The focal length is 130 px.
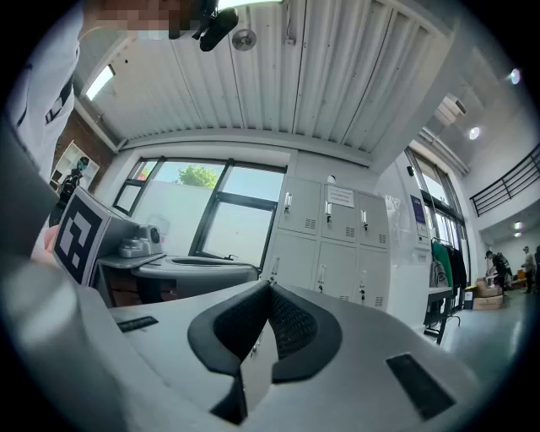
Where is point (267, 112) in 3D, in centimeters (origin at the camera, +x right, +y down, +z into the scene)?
(-4.0, -136.6, 141.5)

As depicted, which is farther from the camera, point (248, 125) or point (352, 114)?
point (248, 125)

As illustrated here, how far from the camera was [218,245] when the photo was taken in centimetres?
149.7

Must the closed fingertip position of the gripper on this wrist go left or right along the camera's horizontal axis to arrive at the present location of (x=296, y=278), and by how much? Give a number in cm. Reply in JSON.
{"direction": "right", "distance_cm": 16.1}

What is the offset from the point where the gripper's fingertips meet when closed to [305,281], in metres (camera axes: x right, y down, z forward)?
(0.210, 0.327, 0.575)

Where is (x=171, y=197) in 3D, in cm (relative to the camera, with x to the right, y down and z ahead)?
(-161.0, -29.9, 178.1)

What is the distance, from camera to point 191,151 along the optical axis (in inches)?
75.12

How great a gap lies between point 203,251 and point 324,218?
56.27 inches

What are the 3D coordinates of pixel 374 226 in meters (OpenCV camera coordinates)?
(0.769, 0.077, 0.789)

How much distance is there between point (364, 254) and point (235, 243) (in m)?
1.309

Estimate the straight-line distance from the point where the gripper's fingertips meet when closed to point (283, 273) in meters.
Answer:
0.663

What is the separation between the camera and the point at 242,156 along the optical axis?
1.852m

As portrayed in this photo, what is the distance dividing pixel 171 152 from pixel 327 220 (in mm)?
2874

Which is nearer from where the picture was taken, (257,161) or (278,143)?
(278,143)

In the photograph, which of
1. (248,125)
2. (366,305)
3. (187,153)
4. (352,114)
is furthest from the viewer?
(187,153)

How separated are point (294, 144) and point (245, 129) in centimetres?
77.7

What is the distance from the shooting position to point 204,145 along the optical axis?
1.749m

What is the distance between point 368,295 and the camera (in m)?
0.620

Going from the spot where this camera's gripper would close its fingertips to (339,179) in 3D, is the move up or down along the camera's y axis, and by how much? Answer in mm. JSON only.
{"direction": "up", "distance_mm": 524}

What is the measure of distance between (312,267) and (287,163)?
5.030 ft

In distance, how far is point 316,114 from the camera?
4.200 feet

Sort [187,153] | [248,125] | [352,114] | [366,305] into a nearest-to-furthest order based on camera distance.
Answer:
[366,305]
[352,114]
[248,125]
[187,153]

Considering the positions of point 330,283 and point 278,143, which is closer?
point 330,283

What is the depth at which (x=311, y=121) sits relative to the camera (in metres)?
1.393

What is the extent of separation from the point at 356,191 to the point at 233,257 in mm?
1425

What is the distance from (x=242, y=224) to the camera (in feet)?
5.186

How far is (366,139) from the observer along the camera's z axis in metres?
1.350
